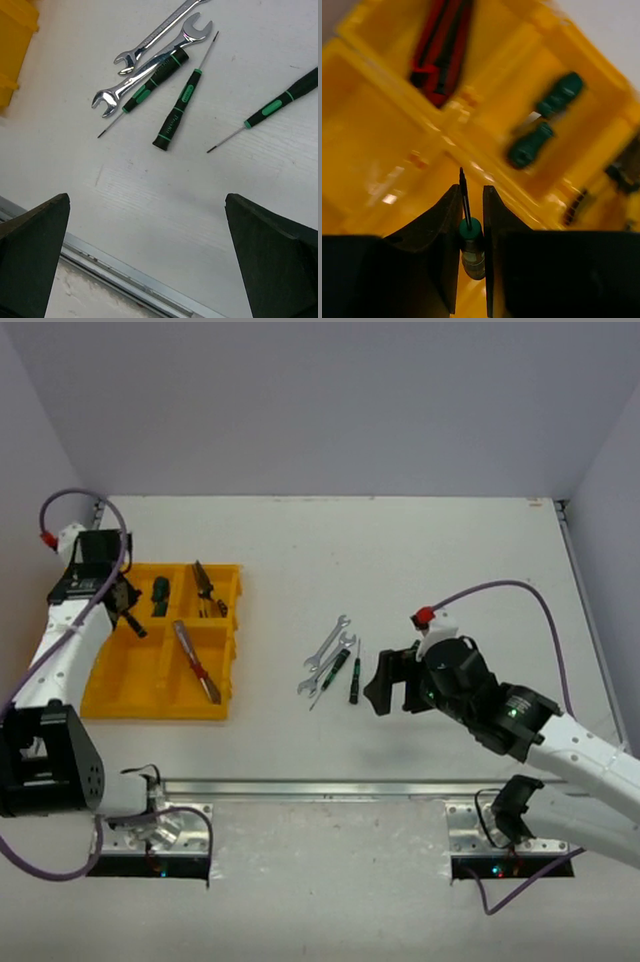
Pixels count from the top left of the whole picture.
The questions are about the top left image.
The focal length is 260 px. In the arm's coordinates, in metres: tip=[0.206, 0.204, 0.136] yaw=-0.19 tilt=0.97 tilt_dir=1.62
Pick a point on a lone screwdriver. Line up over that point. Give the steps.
Lone screwdriver: at (286, 99)
Spot straight below the gripper: (192, 193)
Offset right in the picture: about 0.097 m
Offset up in the picture: about 0.093 m
Picture right, in the arm's axes = (cos(yaw), sin(yaw)) = (cos(-0.19), sin(-0.19)) = (0.982, -0.189)
Picture up, in the arm's axes = (-sin(yaw), cos(yaw)) = (0.189, 0.982)
Move = offset right * picture right + offset up * picture up = 0.097 * (0.982, -0.189) + 0.093 * (0.189, 0.982) = (0.113, 0.073) m
Goal = tip + move = (0.206, 0.204) + (0.113, 0.073) = (0.319, 0.277) m
Distance to move = sqrt(0.113^2 + 0.073^2) = 0.135 m
Lined up already (within 0.02 m)? 0.135 >= 0.02, so no
